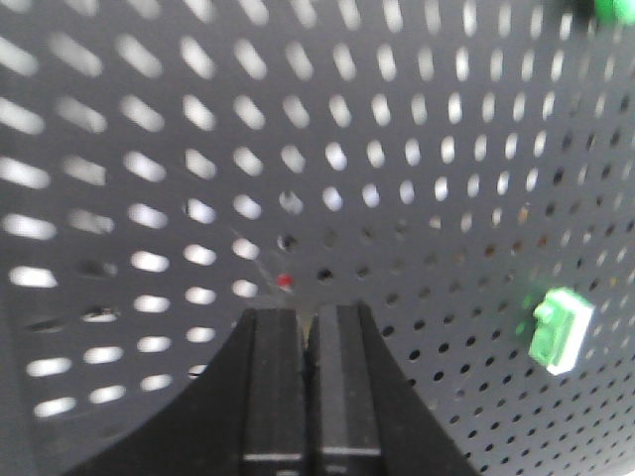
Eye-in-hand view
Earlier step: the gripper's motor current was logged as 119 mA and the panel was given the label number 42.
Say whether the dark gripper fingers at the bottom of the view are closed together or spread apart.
The gripper fingers are closed together.

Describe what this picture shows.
A dark gripper points towards a grey perforated panel with a small green block-like piece on its right side, part of another green thing at the top right, and a small red spot near the middle.

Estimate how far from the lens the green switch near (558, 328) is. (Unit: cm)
23.5

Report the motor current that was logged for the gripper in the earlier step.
The logged motor current was 119 mA.

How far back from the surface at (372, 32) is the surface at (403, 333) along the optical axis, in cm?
5.5

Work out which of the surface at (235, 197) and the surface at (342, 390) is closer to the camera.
surface at (342, 390)

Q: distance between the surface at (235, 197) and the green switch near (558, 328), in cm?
17.3

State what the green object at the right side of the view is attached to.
It is on the dark grey panel with rows of holes.

